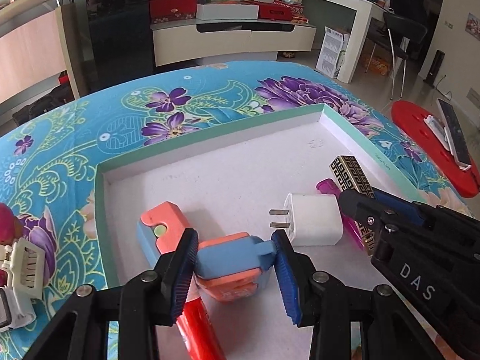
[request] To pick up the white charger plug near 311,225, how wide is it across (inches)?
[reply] I'd put it at 1.6 inches.
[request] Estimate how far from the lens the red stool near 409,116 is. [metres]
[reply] Approximately 0.374 metres.
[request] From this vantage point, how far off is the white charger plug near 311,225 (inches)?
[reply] Around 6.2 inches.
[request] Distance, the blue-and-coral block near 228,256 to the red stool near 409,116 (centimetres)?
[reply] I'd say 51.8 centimetres.
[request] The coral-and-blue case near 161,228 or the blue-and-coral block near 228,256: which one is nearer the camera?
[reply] The closer one is the blue-and-coral block.
